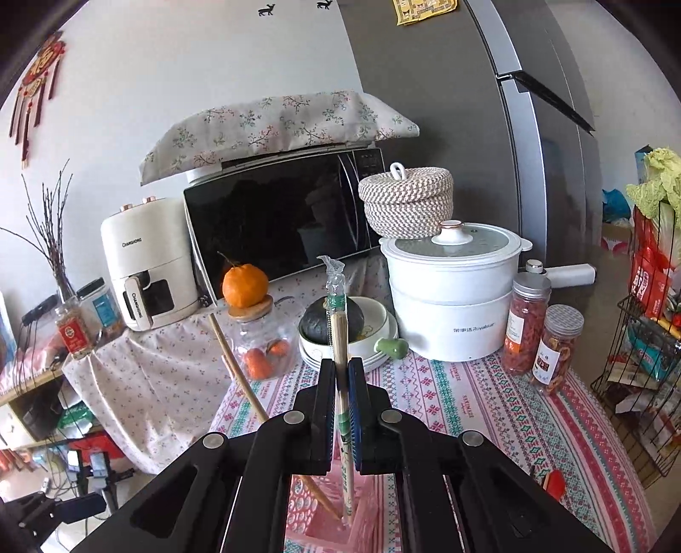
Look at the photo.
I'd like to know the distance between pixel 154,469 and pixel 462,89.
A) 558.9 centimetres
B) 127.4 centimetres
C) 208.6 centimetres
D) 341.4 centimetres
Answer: B
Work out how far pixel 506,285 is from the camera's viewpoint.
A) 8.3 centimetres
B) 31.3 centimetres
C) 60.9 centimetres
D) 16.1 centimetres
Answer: B
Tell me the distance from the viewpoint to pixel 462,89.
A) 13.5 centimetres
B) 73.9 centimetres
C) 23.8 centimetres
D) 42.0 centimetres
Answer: D
